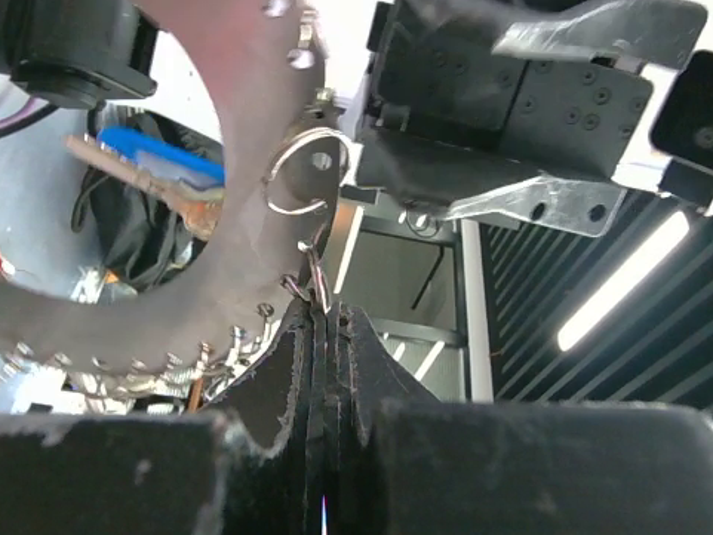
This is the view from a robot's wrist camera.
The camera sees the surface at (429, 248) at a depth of 427.0 cm.
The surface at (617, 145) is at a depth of 22.1 cm.
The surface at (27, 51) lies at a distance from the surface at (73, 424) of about 38.8 cm.
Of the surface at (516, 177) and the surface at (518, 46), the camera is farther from the surface at (516, 177).
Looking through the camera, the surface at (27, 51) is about 34.2 cm away.
